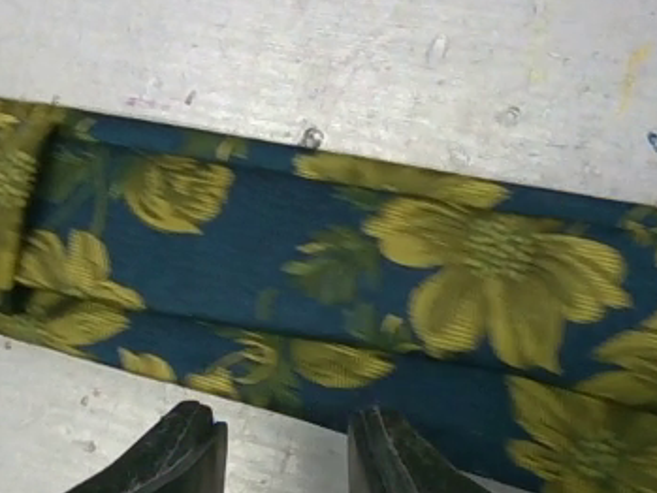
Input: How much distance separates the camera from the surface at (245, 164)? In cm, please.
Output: 18.5 centimeters
